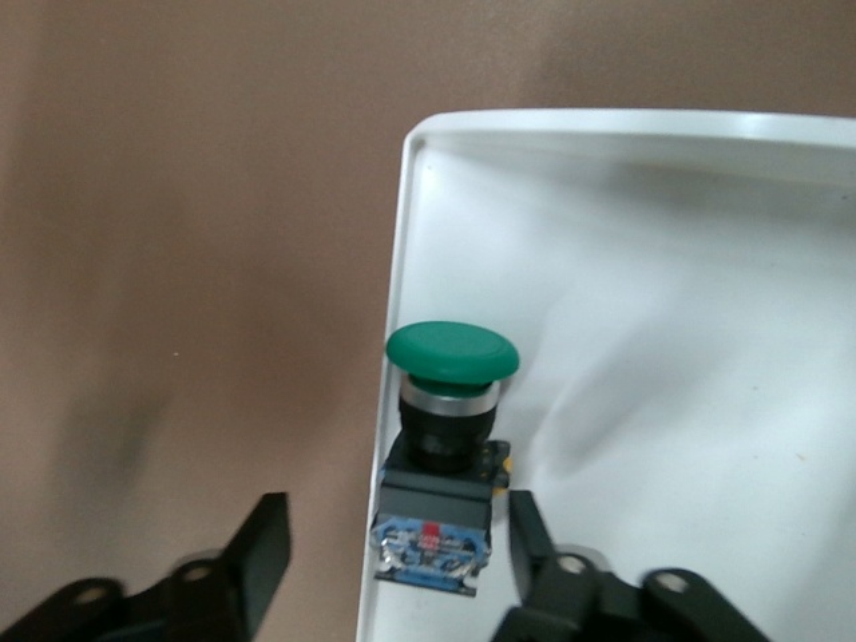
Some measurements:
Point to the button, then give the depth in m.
[448, 451], 0.154 m
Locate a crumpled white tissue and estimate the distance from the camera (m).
This image doesn't seem to have a crumpled white tissue in it.
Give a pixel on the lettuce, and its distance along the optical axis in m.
This photo doesn't show any lettuce.
